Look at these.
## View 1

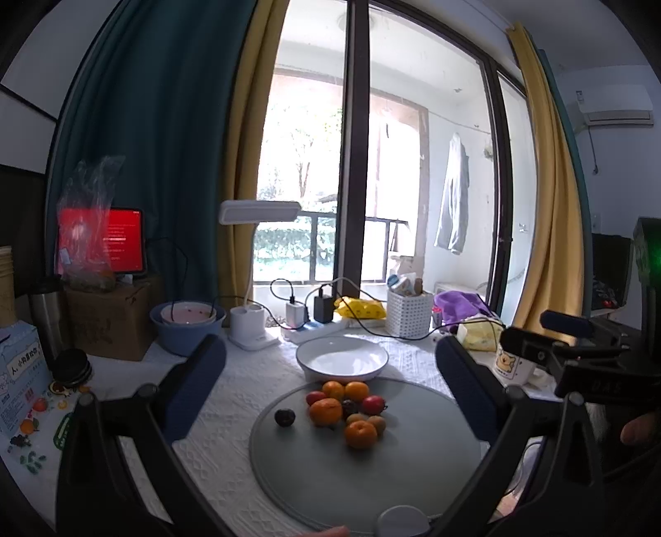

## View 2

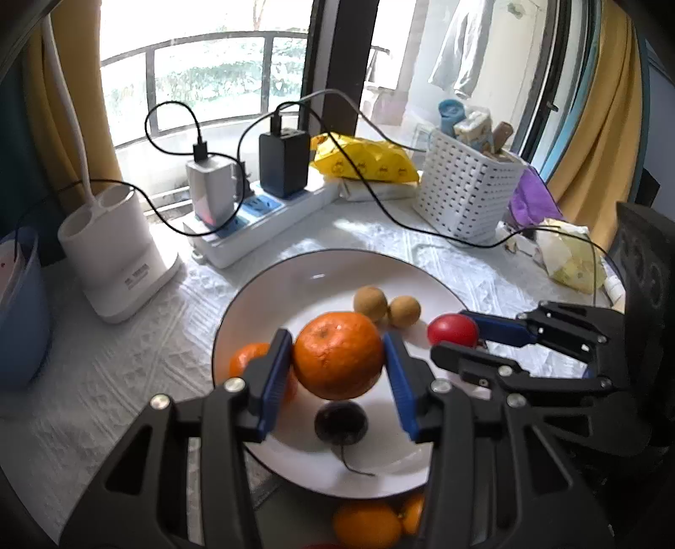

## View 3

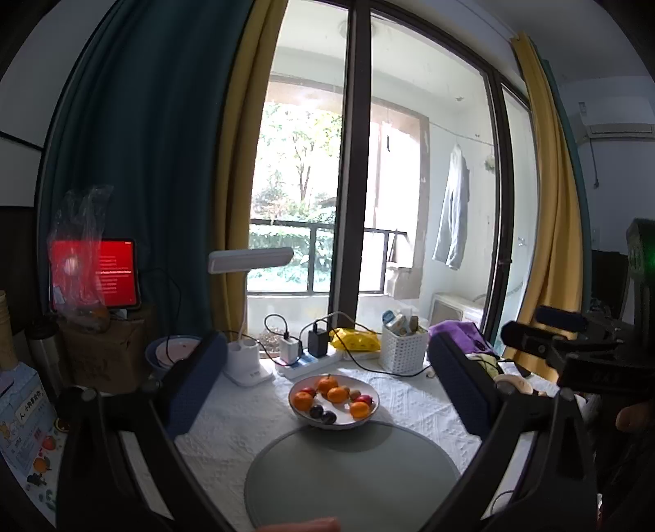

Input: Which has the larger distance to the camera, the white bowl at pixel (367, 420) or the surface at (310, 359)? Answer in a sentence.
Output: From the camera's viewpoint, the farther of the white bowl at pixel (367, 420) and the surface at (310, 359) is the surface at (310, 359).
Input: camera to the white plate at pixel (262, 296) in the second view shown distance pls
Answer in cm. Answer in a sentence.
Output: From where the picture was taken, the white plate at pixel (262, 296) in the second view shown is about 17 centimeters away.
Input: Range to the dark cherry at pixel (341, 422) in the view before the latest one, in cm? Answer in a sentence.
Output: The z-distance from the camera to the dark cherry at pixel (341, 422) in the view before the latest one is 11 centimeters.
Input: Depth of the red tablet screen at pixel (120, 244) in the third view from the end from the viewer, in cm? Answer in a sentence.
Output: The red tablet screen at pixel (120, 244) in the third view from the end appears at a camera distance of 44 centimeters.
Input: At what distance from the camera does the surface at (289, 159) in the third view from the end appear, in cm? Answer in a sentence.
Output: Measured from the camera, the surface at (289, 159) in the third view from the end is 74 centimeters away.
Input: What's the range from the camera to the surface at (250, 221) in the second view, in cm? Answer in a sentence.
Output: The surface at (250, 221) in the second view lies at roughly 22 centimeters from the camera.
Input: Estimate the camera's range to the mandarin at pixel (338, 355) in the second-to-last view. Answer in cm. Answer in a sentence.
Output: From where the picture was taken, the mandarin at pixel (338, 355) in the second-to-last view is about 10 centimeters away.
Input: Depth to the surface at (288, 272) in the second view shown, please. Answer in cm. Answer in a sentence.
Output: The surface at (288, 272) in the second view shown has a depth from the camera of 19 centimeters.
